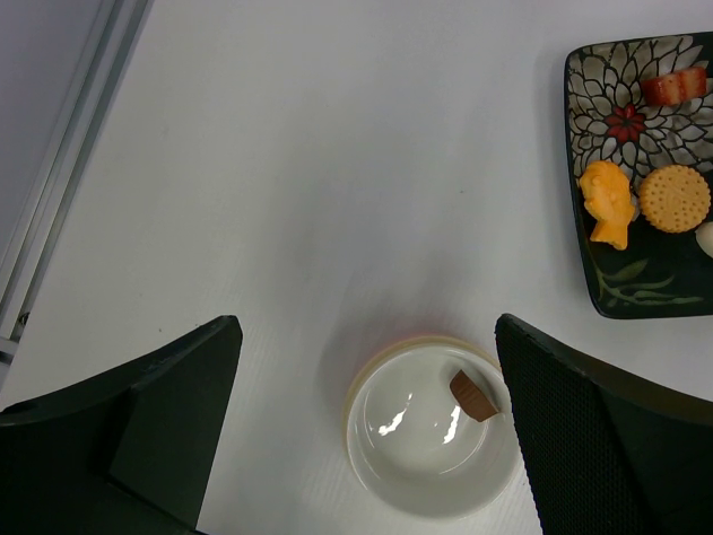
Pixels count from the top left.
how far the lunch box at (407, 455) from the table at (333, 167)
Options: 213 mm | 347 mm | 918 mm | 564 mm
213 mm
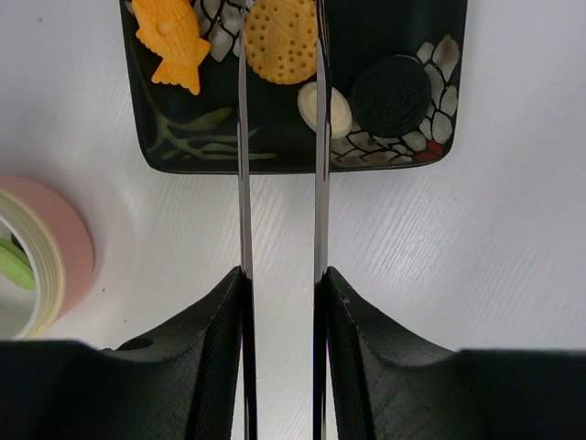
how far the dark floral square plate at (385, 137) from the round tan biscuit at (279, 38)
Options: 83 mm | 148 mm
83 mm
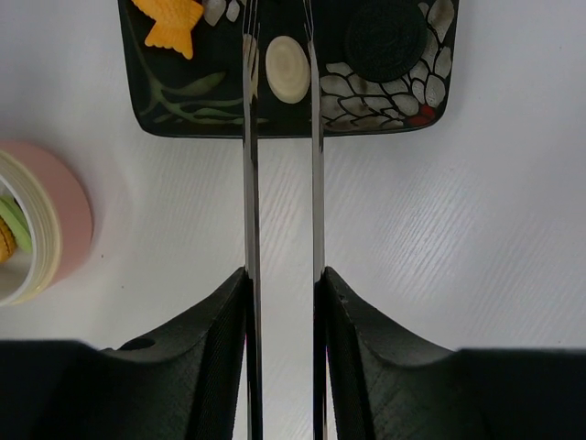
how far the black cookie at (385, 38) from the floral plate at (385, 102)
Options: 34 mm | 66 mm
34 mm
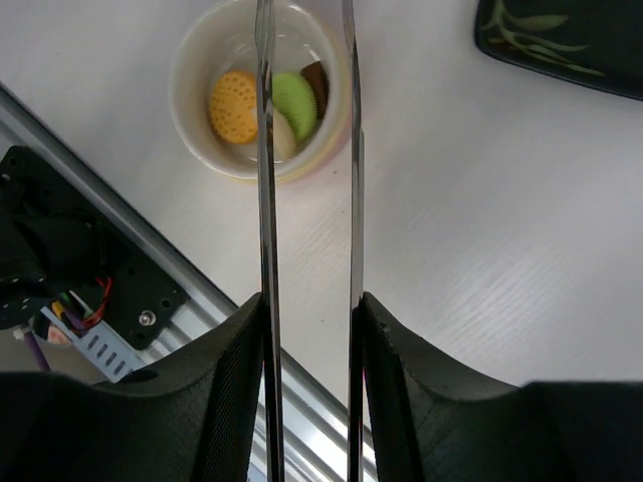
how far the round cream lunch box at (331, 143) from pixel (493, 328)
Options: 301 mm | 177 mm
177 mm
